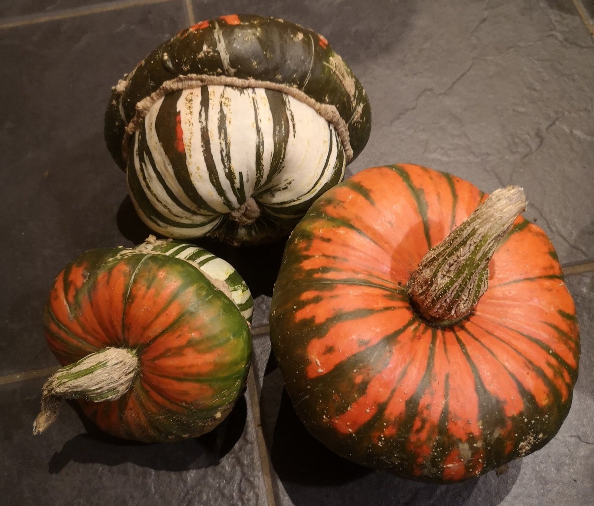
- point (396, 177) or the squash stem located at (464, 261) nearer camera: the squash stem located at (464, 261)
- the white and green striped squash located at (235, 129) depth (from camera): 547 mm
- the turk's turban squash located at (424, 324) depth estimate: 508 mm
